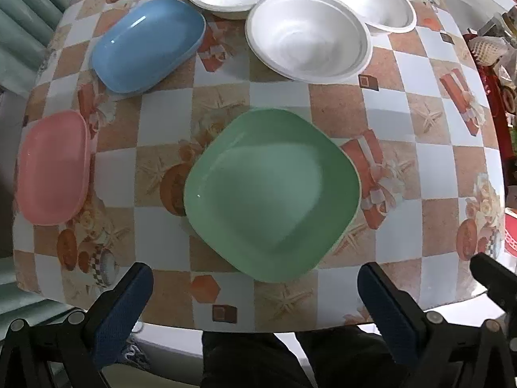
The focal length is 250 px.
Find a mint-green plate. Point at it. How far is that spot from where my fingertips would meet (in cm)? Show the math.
Where the fingertips would meet: pixel (254, 258), depth ~ 13.1 cm
Mint-green plate: pixel (272, 194), depth ~ 23.5 cm
Ahead = object depth - fingertip depth = 23.5 - 13.1 = 10.4 cm
Right of the fingertips ~ 1.8 cm
Down from the fingertips ~ -3.6 cm
Straight-line distance = sqrt(ahead**2 + right**2 + down**2) = sqrt(10.4**2 + 1.8**2 + (-3.6)**2) = 11.2 cm
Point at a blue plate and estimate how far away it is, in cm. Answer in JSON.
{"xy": [152, 40], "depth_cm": 25.6}
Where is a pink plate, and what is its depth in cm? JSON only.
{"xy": [55, 154], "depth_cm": 24.3}
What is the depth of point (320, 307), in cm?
22.4
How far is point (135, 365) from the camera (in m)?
0.672
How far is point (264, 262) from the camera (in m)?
0.222
